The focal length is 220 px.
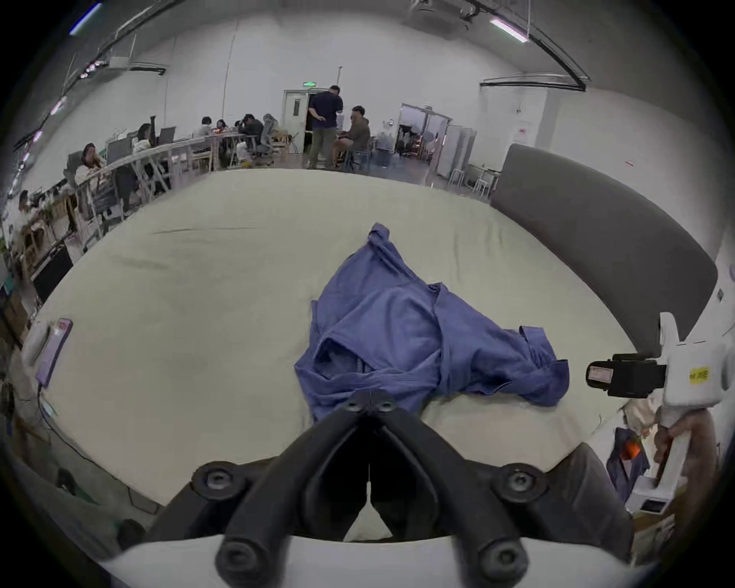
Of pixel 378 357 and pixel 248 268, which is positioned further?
pixel 248 268

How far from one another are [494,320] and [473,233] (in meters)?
0.48

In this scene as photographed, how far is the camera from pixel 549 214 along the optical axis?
2.793 feet

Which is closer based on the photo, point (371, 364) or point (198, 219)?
point (371, 364)

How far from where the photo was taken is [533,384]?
23.1 cm

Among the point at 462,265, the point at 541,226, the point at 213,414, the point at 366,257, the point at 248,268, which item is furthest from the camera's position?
the point at 541,226

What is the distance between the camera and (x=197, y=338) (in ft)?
0.76

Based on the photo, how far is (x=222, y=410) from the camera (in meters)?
0.18

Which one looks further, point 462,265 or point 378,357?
point 462,265

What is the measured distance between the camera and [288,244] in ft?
1.46

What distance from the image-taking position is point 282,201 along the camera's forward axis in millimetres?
655

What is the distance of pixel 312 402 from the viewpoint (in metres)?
0.20

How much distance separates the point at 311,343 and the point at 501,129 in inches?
359.42

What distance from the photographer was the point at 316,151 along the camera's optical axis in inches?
126.22

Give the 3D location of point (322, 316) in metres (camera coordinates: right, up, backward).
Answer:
(-0.063, -0.030, -0.295)

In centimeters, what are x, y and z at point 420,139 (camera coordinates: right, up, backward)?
(179.2, 533.8, -613.7)

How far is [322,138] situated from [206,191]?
10.427 feet

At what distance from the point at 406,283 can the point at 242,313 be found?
27.8 centimetres

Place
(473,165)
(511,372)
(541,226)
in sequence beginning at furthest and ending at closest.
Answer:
1. (473,165)
2. (541,226)
3. (511,372)

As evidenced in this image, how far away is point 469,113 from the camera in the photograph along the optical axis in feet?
16.51

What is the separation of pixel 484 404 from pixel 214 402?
1.052 ft

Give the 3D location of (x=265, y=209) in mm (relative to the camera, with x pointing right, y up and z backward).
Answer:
(-313, 261, -586)

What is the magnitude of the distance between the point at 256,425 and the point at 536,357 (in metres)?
0.40
